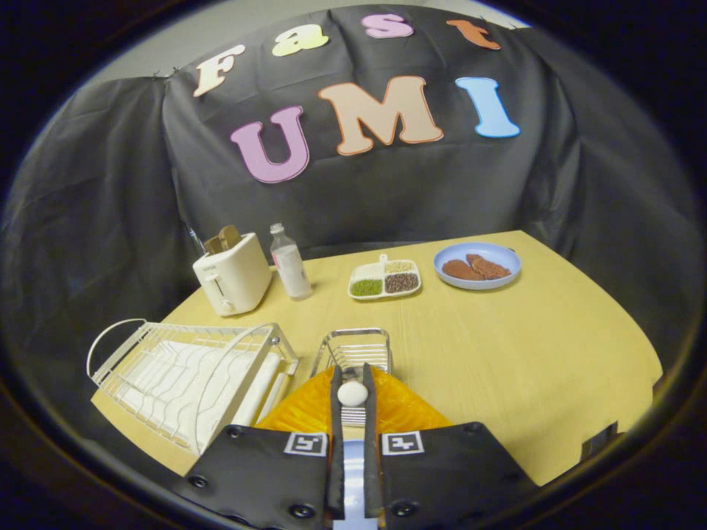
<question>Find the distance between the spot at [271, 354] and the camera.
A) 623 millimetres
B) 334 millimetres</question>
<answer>B) 334 millimetres</answer>
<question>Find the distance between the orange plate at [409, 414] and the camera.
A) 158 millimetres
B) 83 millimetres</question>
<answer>B) 83 millimetres</answer>
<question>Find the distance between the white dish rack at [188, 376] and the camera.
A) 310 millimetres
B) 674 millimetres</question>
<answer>A) 310 millimetres</answer>
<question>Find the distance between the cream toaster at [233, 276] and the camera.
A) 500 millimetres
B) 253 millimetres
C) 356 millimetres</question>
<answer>A) 500 millimetres</answer>
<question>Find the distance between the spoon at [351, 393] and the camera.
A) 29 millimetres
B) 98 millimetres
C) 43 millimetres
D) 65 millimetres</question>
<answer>B) 98 millimetres</answer>
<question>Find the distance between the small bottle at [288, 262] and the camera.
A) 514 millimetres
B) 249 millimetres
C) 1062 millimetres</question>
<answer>A) 514 millimetres</answer>
